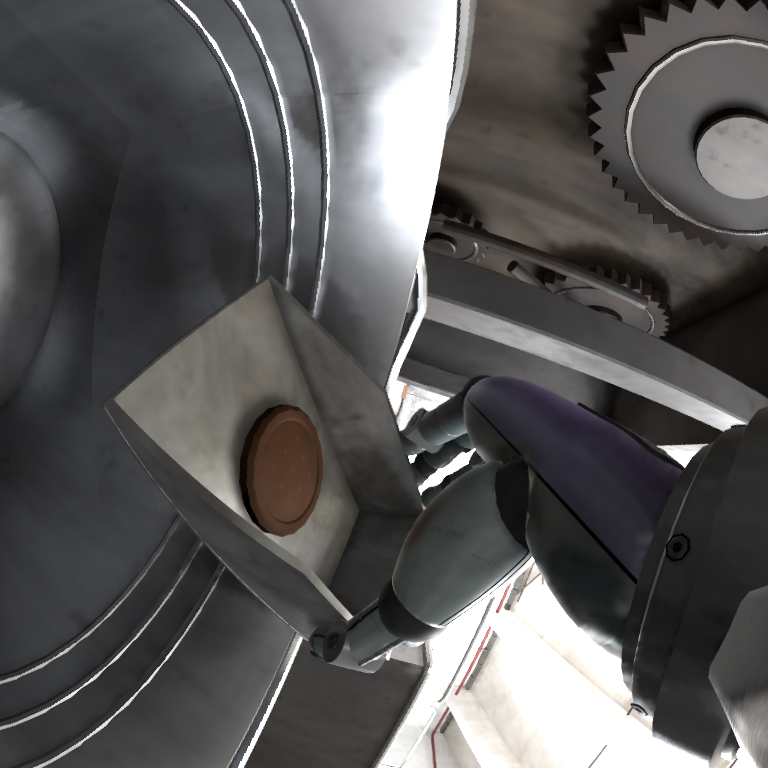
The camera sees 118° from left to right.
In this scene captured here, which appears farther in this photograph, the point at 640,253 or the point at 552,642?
the point at 552,642

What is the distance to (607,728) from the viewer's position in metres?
3.62

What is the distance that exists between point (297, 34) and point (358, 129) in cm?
5.6

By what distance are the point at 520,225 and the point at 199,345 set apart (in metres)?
0.60

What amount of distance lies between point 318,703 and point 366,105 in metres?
1.03

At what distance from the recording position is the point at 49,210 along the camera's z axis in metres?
0.19

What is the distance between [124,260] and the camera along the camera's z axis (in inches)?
8.56

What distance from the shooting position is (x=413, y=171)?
0.16 meters

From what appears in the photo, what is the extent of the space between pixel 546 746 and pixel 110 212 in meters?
10.47

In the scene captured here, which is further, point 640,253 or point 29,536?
point 640,253

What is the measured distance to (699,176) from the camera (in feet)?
0.82

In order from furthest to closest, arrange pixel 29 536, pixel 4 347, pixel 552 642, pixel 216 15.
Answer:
pixel 552 642
pixel 4 347
pixel 29 536
pixel 216 15

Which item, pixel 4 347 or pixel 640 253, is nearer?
pixel 4 347

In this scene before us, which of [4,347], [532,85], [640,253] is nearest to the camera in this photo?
[4,347]

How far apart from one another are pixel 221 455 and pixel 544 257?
1.661ft

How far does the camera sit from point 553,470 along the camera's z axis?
0.223ft

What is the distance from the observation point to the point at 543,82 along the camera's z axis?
285 mm

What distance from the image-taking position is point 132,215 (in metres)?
0.20

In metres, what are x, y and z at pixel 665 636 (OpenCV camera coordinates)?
(0.038, 0.034, 0.031)

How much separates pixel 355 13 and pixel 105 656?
0.29m

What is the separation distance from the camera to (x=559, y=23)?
204mm

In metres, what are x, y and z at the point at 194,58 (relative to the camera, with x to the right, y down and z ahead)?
(-0.081, -0.139, 0.100)

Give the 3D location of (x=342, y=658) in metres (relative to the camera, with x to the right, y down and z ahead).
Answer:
(-0.013, 0.089, 0.097)
